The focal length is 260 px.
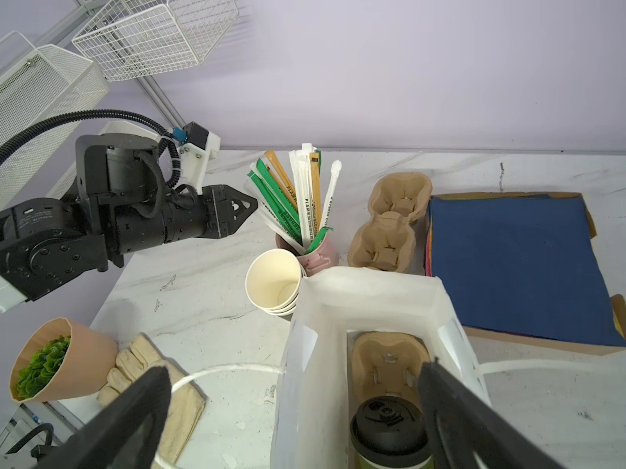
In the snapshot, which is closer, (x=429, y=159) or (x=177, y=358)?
(x=177, y=358)

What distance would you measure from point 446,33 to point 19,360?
3.106 feet

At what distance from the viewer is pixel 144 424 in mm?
78

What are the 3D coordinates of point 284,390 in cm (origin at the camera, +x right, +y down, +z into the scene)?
(-2.4, 11.5, 21.0)

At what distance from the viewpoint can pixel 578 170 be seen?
50.3cm

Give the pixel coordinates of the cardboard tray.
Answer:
[621,321]

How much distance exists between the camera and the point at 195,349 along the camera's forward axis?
51.5cm

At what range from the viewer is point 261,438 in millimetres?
417

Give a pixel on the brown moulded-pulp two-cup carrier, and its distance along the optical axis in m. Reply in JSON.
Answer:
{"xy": [387, 361], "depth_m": 0.418}

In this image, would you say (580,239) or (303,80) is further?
(303,80)

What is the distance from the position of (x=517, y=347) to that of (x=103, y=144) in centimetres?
55.7

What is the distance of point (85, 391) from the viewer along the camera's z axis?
0.48 metres

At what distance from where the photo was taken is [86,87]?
457 millimetres

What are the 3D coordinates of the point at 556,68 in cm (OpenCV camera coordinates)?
(37.8, -24.1, 44.0)

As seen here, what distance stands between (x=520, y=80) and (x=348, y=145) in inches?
13.40

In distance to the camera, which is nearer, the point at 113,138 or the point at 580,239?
the point at 113,138

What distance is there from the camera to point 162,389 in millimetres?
89

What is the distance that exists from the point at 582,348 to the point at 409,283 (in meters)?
0.32

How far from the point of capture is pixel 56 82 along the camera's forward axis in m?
0.49

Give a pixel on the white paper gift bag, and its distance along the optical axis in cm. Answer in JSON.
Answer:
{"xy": [367, 280], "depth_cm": 23.2}
